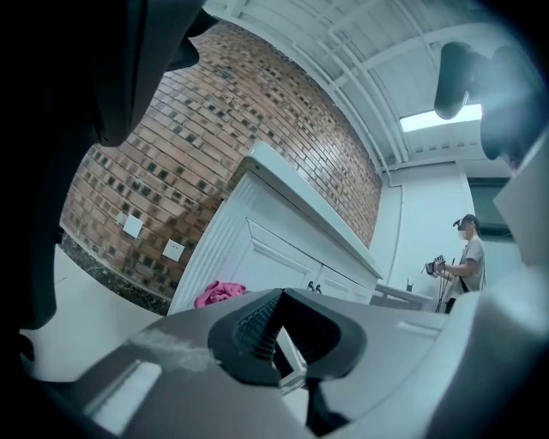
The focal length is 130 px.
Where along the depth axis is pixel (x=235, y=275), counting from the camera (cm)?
25.3 centimeters
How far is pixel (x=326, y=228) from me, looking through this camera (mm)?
371 millimeters
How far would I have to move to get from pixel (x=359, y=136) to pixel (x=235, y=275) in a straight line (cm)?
220.1 centimeters
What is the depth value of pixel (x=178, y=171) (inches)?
21.3 inches
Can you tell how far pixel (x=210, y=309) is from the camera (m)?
0.067 meters
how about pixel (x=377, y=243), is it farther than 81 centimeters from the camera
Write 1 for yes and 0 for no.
1
